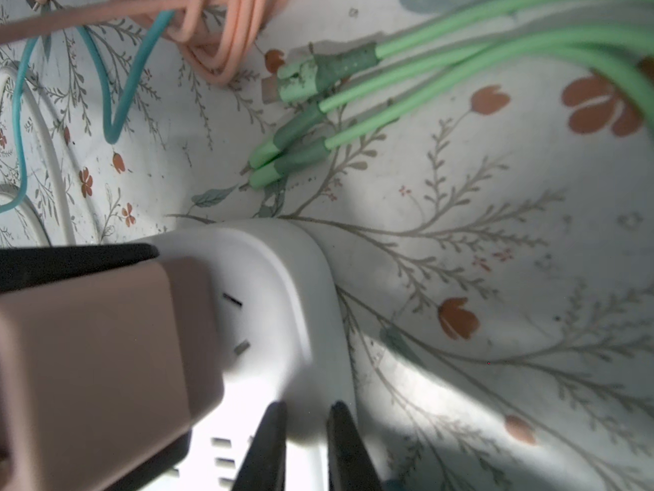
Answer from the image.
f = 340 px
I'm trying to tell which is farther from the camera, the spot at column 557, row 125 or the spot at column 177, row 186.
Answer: The spot at column 177, row 186
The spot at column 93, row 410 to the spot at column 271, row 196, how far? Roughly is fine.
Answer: Around 80 mm
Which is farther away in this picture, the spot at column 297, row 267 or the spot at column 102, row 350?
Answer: The spot at column 297, row 267
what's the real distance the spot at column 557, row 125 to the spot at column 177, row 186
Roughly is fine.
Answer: Around 142 mm
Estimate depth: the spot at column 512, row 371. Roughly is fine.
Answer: Around 95 mm
